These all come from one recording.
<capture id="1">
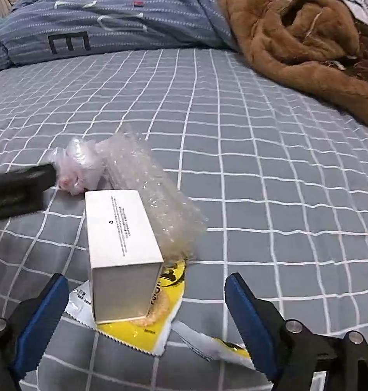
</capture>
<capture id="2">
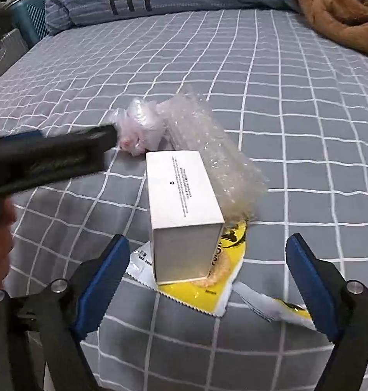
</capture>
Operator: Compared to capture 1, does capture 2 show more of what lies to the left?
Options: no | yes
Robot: yes
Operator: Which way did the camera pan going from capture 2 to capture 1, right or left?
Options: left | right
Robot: right
